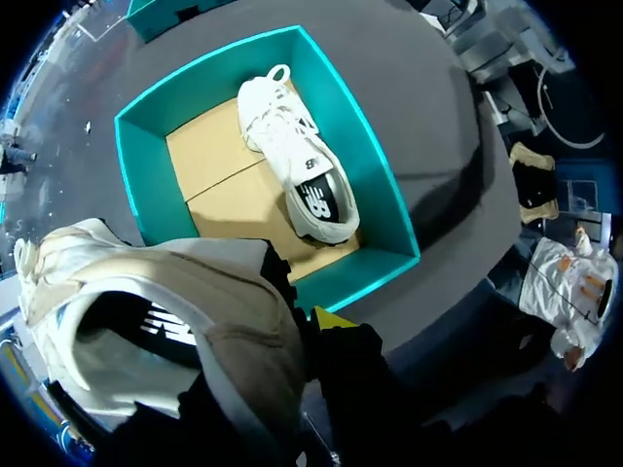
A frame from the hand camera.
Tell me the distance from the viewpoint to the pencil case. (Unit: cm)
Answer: Pencil case not found
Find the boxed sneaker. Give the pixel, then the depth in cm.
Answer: (298,161), 23.5 centimetres
